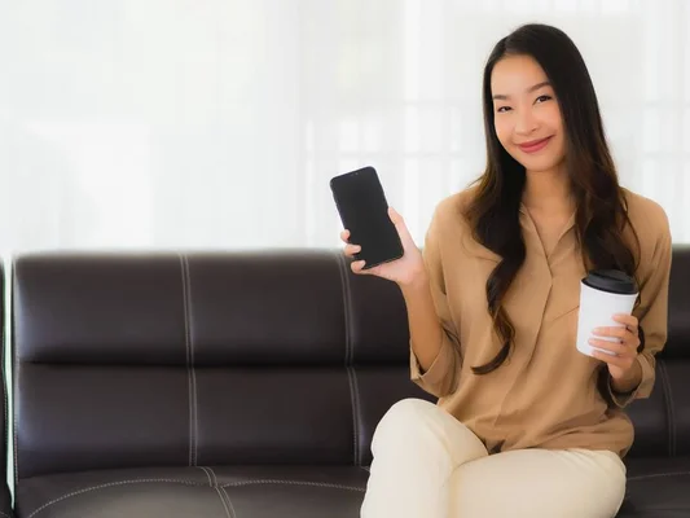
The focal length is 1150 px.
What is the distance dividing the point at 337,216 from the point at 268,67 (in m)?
0.42

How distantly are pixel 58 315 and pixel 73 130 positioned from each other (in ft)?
2.12

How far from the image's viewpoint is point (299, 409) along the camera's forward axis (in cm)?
242

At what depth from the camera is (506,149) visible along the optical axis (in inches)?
81.7

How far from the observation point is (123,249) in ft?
8.33

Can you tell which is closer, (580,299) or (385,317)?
(580,299)

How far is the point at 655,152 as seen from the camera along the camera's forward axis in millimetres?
3154

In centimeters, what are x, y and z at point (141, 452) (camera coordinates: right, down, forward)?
(-42, 40, 235)

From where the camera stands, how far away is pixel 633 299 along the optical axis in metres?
1.68

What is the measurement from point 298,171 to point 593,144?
1122 millimetres

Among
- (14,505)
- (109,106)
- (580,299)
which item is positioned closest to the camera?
(580,299)

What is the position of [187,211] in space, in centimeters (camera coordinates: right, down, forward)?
(-40, -12, 294)

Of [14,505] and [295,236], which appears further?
[295,236]

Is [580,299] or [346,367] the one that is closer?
[580,299]

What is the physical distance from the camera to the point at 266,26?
2.94 m

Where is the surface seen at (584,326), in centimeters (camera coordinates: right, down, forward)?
(36, 10, 171)

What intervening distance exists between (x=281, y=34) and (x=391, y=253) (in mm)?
1236

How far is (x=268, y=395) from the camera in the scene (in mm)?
2420

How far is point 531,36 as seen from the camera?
2.02 meters

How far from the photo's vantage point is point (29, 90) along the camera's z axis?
2832 millimetres

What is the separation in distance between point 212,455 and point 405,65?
120cm

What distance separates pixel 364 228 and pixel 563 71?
46cm

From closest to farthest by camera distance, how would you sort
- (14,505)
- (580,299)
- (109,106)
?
(580,299), (14,505), (109,106)
